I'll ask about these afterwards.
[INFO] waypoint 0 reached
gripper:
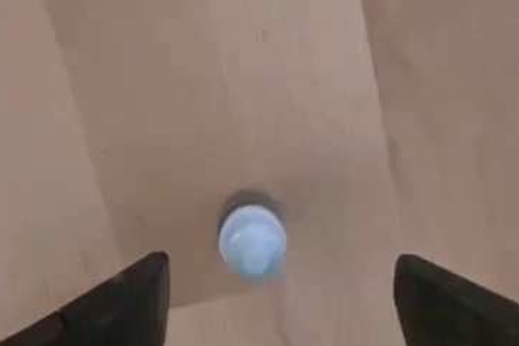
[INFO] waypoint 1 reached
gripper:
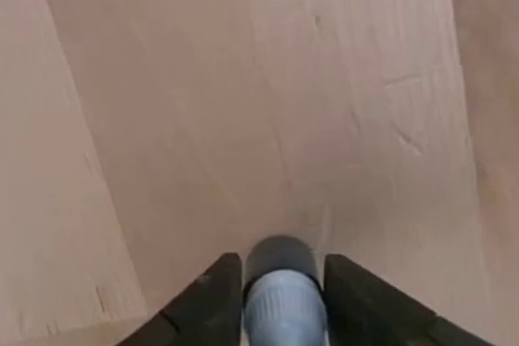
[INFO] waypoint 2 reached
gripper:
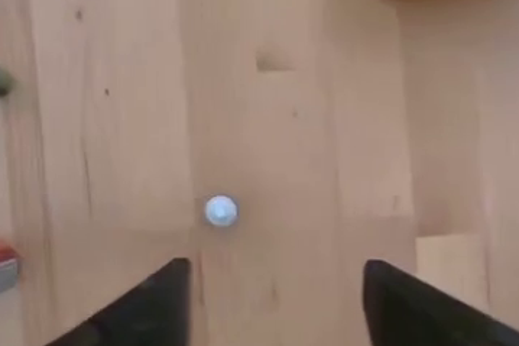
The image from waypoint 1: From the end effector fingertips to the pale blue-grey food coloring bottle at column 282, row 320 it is 2 centimeters.
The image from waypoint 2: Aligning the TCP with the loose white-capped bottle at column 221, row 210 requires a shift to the left.
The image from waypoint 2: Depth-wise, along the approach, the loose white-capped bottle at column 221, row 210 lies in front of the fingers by 15 centimeters.
